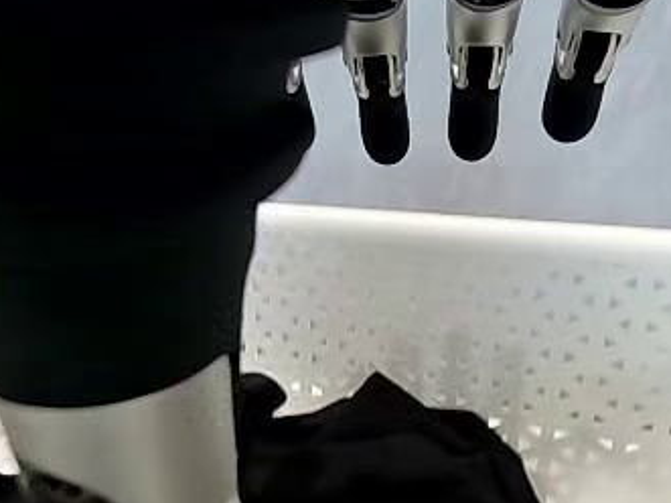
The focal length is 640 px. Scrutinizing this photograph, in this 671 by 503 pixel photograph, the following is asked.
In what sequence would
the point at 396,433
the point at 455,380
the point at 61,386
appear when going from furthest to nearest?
the point at 455,380 → the point at 396,433 → the point at 61,386

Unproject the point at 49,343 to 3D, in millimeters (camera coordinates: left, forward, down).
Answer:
(26, 62, 9)

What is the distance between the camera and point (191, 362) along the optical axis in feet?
0.226

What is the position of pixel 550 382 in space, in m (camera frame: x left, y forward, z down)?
(-0.089, 0.255, 0.054)

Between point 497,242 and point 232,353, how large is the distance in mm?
195

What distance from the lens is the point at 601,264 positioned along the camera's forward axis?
242 mm

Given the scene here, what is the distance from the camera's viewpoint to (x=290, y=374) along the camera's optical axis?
0.295 m

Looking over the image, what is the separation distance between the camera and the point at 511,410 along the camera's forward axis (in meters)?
0.262

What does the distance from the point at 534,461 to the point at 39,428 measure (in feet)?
0.777

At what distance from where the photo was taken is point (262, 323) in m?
0.298

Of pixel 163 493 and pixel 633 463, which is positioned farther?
pixel 633 463

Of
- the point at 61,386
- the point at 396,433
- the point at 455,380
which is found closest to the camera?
the point at 61,386

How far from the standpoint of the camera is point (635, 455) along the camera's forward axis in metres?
0.247

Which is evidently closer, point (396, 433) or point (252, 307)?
point (396, 433)

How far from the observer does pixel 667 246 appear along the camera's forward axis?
0.769 ft

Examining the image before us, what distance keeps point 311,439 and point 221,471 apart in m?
0.127

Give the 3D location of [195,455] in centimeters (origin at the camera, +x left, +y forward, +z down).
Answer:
(1.6, 7.4, 2.3)

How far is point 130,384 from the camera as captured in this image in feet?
0.217

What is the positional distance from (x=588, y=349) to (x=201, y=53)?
0.763ft

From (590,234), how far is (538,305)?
35 mm

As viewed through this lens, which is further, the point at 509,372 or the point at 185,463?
the point at 509,372

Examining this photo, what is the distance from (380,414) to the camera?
22.2 centimetres
